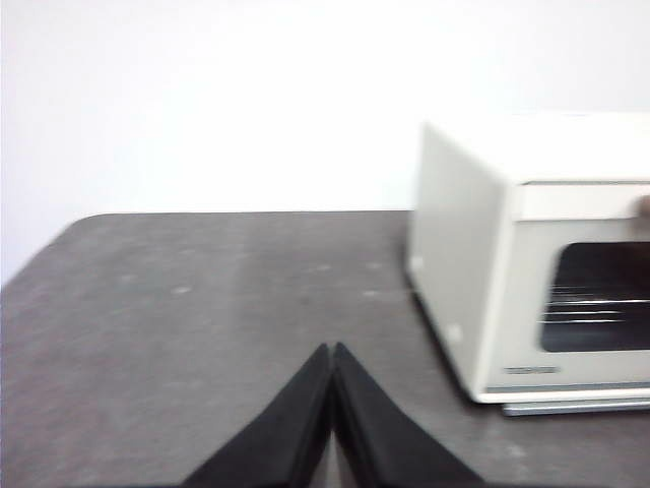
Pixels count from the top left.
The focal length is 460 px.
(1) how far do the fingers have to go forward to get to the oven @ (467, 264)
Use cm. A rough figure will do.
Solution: approx. 21 centimetres
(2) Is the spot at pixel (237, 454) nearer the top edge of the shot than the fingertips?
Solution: no
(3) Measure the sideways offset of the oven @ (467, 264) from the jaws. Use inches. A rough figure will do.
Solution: right: 4 inches
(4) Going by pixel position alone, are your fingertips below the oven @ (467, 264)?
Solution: yes
